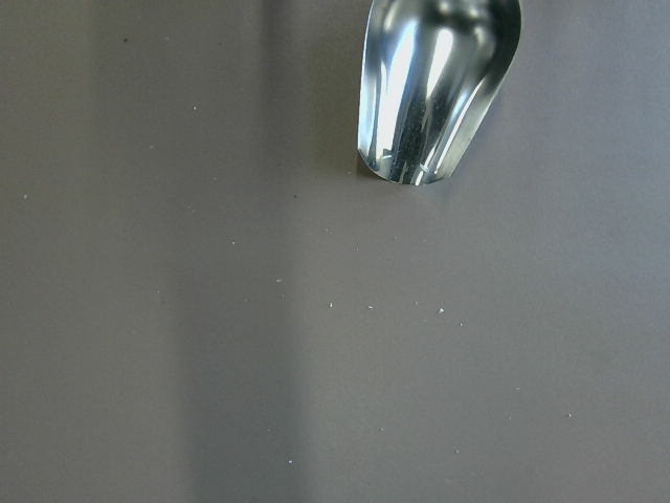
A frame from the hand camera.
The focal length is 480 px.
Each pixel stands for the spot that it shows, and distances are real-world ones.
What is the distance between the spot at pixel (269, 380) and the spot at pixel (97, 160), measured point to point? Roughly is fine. about 0.21 metres
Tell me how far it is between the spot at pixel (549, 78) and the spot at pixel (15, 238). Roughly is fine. about 0.41 metres
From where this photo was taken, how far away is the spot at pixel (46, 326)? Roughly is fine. about 0.37 metres
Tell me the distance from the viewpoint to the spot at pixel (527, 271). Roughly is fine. about 0.35 metres
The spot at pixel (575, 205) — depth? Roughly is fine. about 0.35 metres
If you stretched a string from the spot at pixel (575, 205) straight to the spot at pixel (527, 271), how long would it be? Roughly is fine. about 0.06 metres
